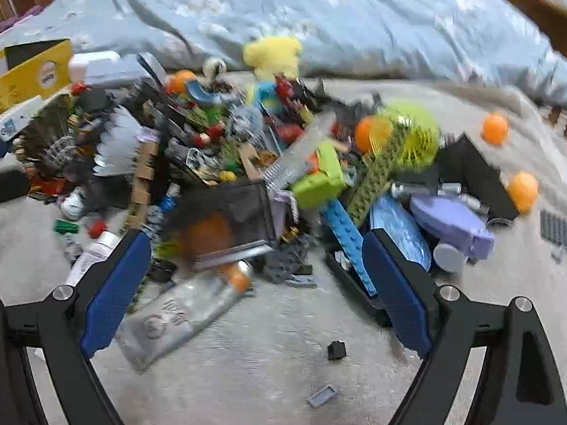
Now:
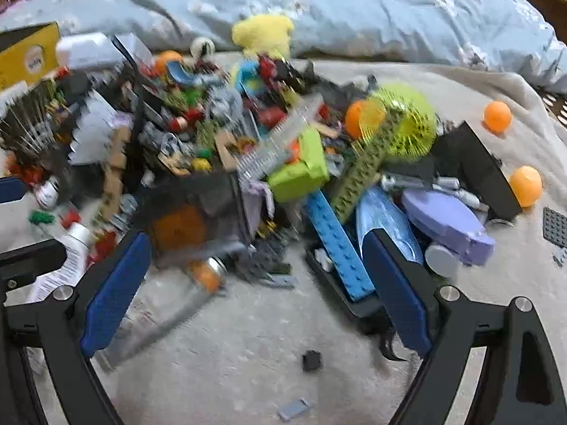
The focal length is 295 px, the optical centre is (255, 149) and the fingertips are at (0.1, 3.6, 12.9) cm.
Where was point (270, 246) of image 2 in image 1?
[293, 249]
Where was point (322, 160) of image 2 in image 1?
[340, 170]
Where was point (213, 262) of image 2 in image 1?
[243, 265]
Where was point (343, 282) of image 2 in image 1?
[361, 279]
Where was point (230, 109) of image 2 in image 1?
[251, 126]
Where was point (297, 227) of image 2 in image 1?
[317, 232]
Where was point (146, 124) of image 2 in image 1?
[171, 139]
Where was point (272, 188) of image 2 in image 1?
[296, 196]
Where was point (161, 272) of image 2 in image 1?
[194, 275]
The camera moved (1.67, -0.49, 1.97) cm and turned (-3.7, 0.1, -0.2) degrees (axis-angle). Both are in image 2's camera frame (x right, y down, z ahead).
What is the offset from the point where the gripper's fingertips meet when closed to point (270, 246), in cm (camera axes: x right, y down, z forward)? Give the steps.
In image 1: (293, 249)
Lens distortion: too large to triangulate
Estimated depth ≈ 18.1 cm
Right of the camera ≈ 0.9 cm
Down from the camera ≈ 6.2 cm
Offset = (right, down, depth) - fingertips = (0.9, 6.2, 18.1) - (0.1, 3.6, 12.9) = (0.8, 2.6, 5.2) cm
Would the fingertips close on that exact spot? no
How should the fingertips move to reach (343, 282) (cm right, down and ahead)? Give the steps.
In image 1: (361, 279)
Lens distortion: too large to triangulate
Estimated depth ≈ 16.0 cm
Right of the camera ≈ 5.3 cm
Down from the camera ≈ 8.1 cm
Offset = (right, down, depth) - fingertips = (5.3, 8.1, 16.0) - (0.1, 3.6, 12.9) = (5.2, 4.5, 3.1) cm
Would the fingertips close on that exact spot? no
